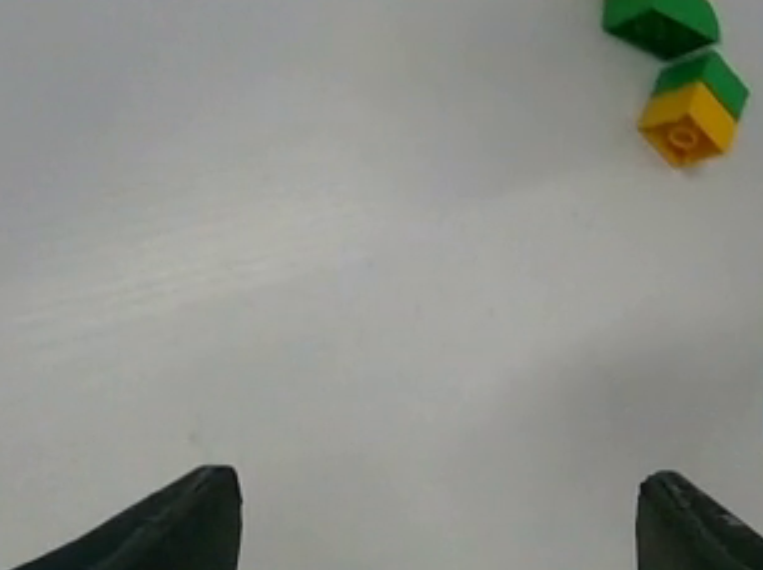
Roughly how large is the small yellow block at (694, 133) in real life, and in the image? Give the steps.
Actual span ≈ 3.9 cm
Edge pixels: (660, 94), (714, 156)
Span in the image = √((714 - 660)² + (156 - 94)²) = 82 px
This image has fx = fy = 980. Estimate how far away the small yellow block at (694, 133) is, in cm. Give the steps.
Distance = focal length × actual span / span in the image = 980 × 3.9 / 82 = 46.6 cm
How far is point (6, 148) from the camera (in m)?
0.291
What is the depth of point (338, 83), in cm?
36.2
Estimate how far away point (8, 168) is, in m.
0.291
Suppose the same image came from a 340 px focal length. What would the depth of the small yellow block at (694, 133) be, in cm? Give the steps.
Distance = focal length × actual span / span in the image = 340 × 3.9 / 82 = 16.2 cm
